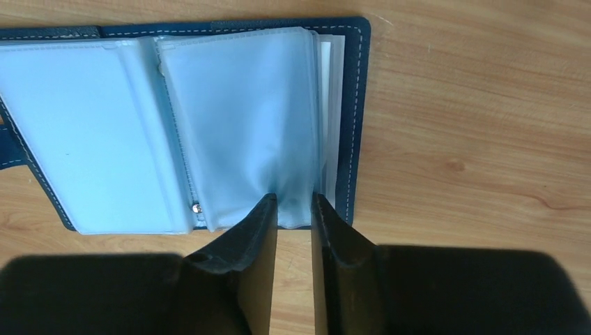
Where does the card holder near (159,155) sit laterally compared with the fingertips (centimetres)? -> About 5.4 centimetres left, I think.
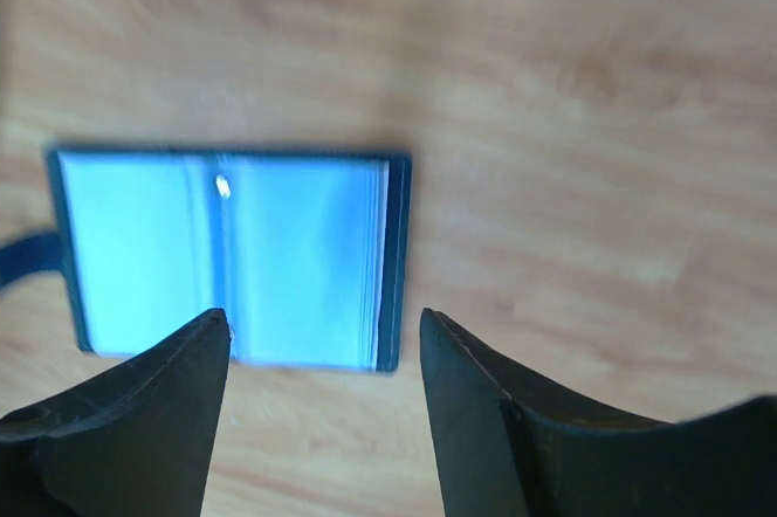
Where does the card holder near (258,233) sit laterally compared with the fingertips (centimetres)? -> About 2.3 centimetres left, I think.
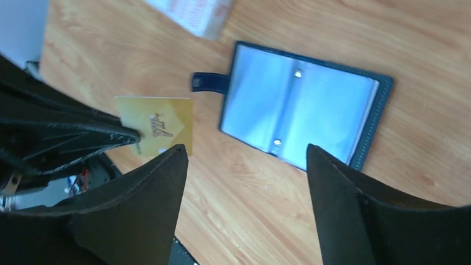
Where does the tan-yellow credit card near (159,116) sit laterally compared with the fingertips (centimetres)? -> About 6.2 centimetres left, I think.
